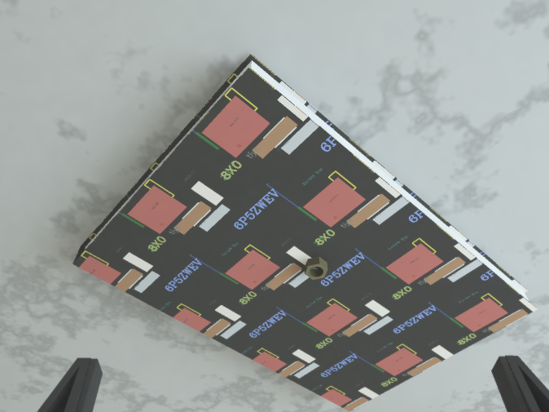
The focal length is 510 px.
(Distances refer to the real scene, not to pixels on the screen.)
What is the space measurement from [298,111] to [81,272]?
15.1cm

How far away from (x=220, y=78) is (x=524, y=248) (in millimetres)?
172

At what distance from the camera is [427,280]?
248mm

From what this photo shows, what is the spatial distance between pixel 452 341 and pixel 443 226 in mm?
78

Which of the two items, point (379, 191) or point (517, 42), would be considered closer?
point (517, 42)

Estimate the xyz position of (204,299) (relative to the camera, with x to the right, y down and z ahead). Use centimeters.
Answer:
(-3.6, 4.8, 25.8)

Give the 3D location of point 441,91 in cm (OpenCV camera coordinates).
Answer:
(6.7, -4.6, 20.3)

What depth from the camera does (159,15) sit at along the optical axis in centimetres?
18.5

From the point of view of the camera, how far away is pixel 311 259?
9.39 inches

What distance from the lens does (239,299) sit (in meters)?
0.258

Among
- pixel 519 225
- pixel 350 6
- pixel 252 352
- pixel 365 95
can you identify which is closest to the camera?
pixel 350 6

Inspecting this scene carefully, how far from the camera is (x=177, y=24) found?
0.614 feet

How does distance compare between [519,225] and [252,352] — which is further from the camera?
[252,352]

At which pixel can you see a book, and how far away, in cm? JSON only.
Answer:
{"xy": [285, 211], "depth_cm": 22.3}

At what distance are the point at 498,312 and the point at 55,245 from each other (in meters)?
0.230

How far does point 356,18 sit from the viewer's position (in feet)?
0.608

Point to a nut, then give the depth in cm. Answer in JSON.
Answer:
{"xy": [315, 272], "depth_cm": 24.3}

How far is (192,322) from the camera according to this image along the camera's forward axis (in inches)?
10.60

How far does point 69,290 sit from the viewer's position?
275 mm
